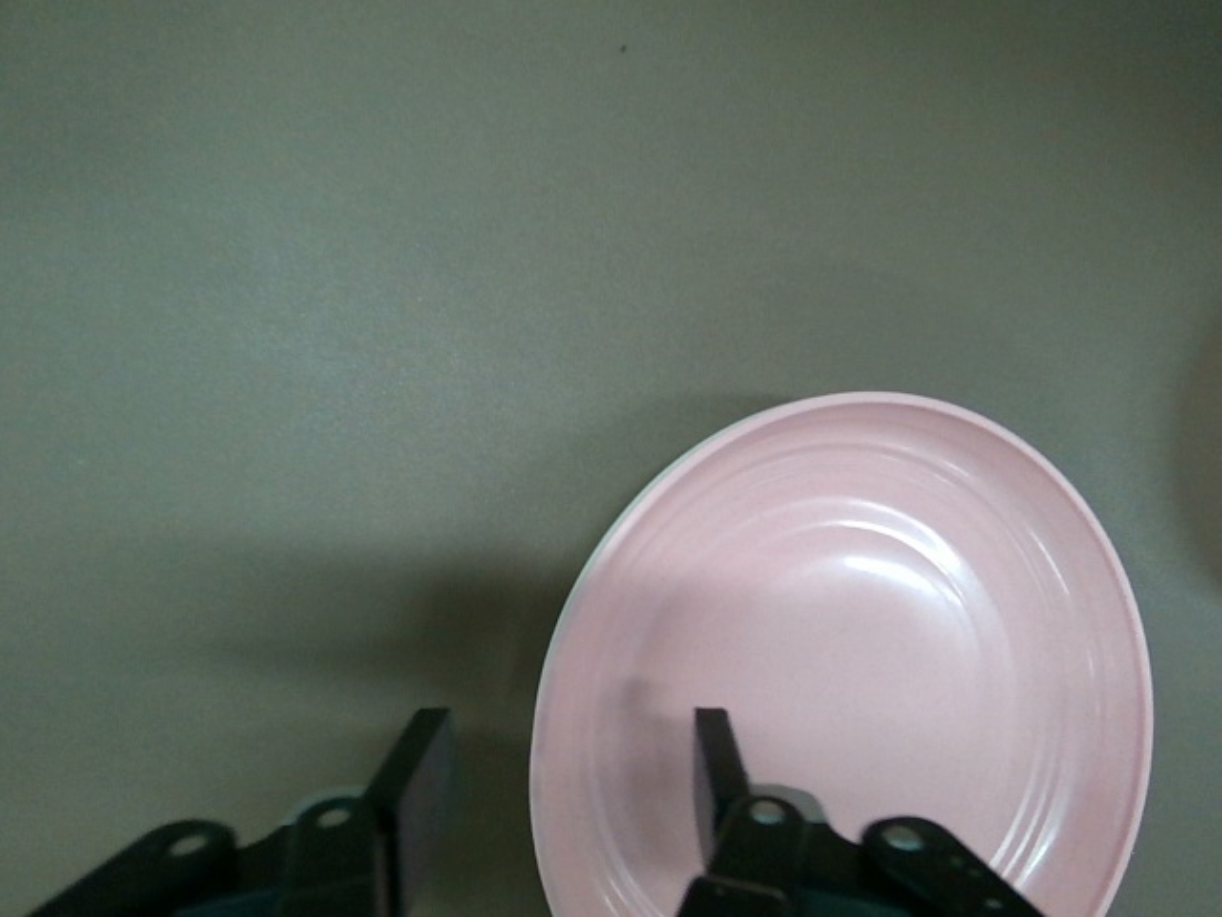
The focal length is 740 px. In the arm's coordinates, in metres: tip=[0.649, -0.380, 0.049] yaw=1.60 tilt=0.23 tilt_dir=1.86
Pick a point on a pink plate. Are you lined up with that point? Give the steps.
Pink plate: at (867, 574)
Spot straight below the gripper: (550, 695)
Offset right in the image ≈ 0.106 m
Offset up in the image ≈ 0.024 m
Image right, in the arm's axes = (cos(yaw), sin(yaw)) = (cos(1.60), sin(1.60)) = (-0.029, 1.000)
Image up, in the arm's axes = (-sin(yaw), cos(yaw)) = (-1.000, -0.029)
Move = offset right · image right + offset up · image up = 0.106 · (-0.029, 1.000) + 0.024 · (-1.000, -0.029) = (-0.027, 0.105) m
Goal = tip + move = (0.649, -0.380) + (-0.027, 0.105) = (0.622, -0.275) m
Length of the move = √((-0.027)² + 0.105²) = 0.108 m
Lined up (within 0.02 m)? 0.108 ≥ 0.02, so no
